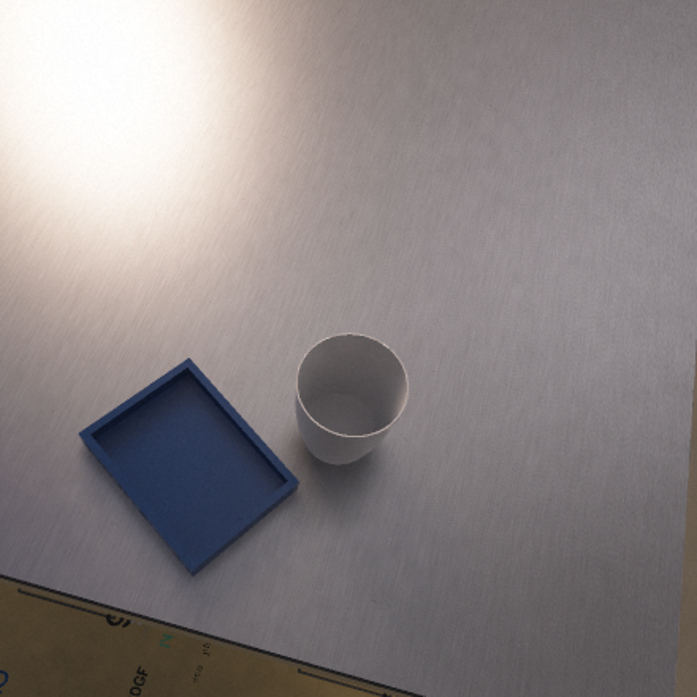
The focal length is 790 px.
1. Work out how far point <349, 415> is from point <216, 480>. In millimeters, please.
105
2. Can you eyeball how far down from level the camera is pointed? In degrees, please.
63
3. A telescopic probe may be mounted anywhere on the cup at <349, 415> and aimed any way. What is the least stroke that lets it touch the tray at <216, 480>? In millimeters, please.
21
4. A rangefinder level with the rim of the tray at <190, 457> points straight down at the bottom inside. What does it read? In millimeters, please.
12
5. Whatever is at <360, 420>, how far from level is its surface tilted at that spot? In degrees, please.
0
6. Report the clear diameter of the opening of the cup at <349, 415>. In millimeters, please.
72
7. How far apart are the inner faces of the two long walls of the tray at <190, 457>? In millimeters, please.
79
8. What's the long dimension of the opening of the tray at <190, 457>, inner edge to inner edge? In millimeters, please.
111
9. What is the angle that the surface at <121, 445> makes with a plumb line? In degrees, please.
90
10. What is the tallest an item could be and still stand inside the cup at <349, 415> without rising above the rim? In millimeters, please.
80
